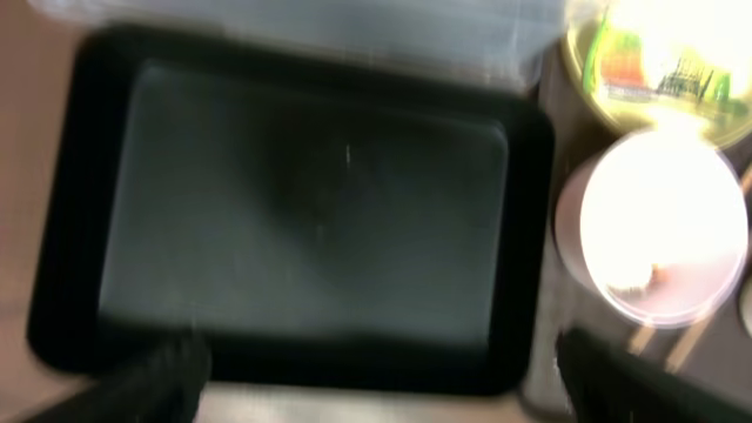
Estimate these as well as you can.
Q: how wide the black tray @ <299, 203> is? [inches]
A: ~8.0 inches
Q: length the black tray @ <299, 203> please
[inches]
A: ~11.4 inches
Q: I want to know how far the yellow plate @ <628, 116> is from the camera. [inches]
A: ~10.9 inches
